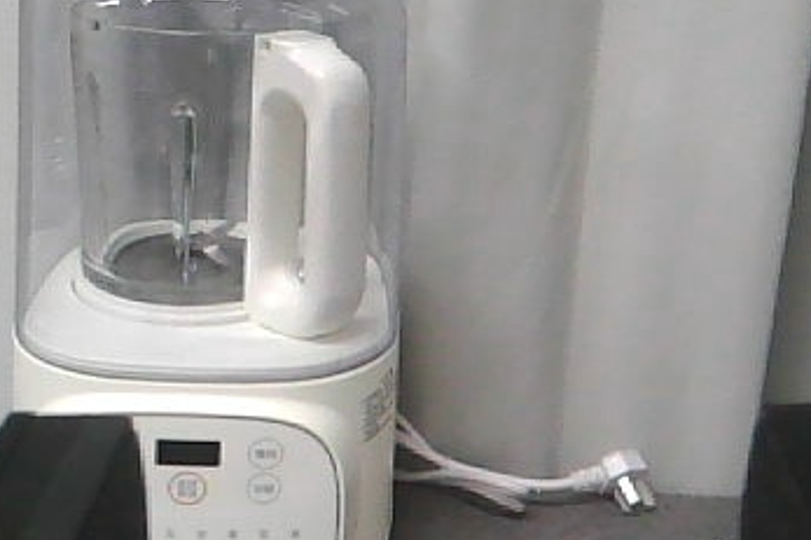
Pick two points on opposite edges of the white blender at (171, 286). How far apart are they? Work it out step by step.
Physical span ≈ 19.9 cm
Edge pixels: (18, 283), (395, 291)
Span in the image = √((395 - 18)² + (291 - 283)²) = 377 px
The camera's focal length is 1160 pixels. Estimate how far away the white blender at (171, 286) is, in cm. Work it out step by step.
Depth = focal length × physical span / span in the image = 1160 × 19.9 / 377 = 61.2 cm
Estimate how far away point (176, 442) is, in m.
0.549
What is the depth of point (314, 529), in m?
0.569
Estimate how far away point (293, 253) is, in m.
0.598
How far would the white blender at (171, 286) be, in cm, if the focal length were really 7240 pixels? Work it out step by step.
Depth = focal length × physical span / span in the image = 7240 × 19.9 / 377 = 382.2 cm
